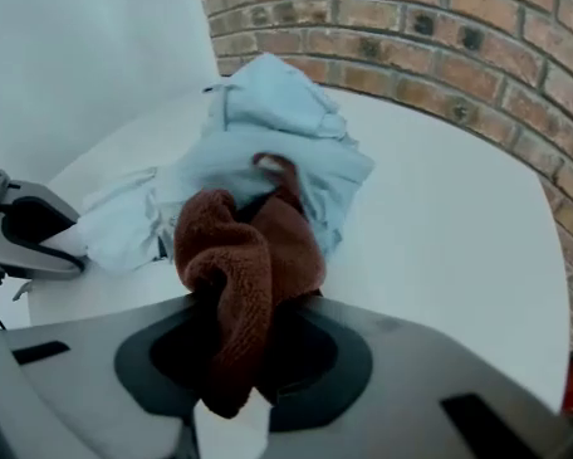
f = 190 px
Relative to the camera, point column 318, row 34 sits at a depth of 257 mm.
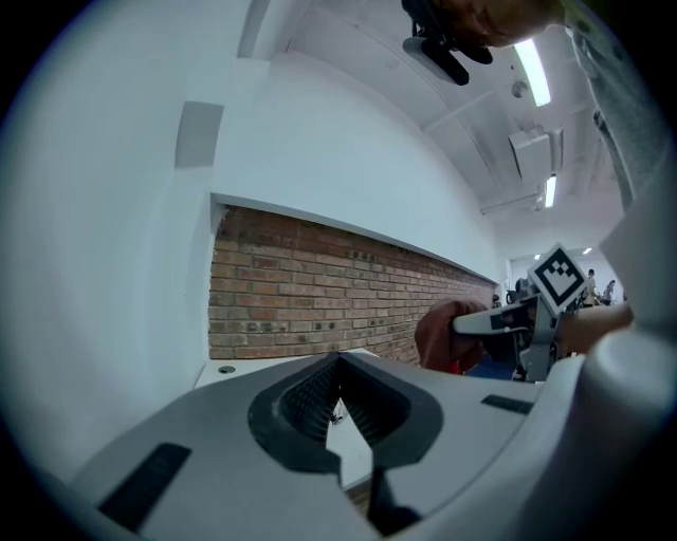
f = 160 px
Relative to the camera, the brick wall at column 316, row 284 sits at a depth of 821 mm.
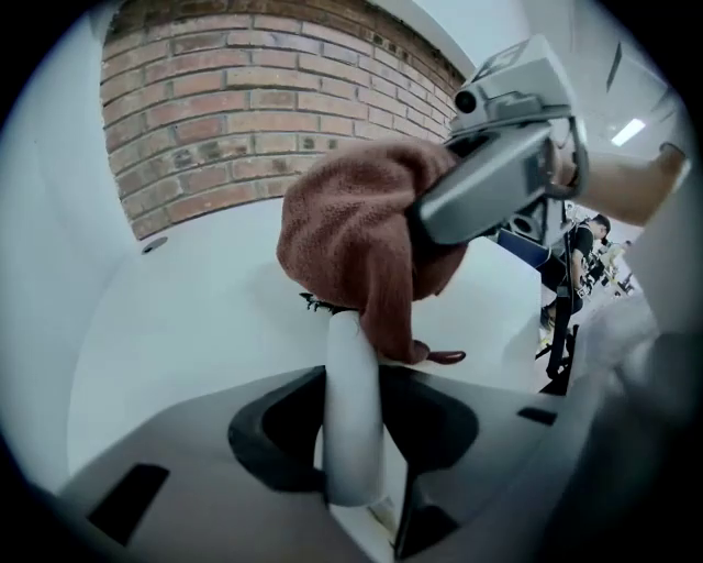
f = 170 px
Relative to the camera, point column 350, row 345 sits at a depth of 89 mm.
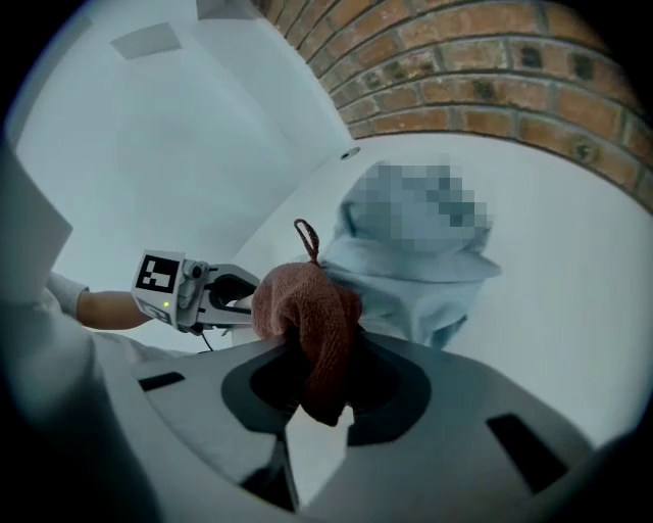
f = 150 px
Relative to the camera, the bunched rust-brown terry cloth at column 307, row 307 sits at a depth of 86 mm.
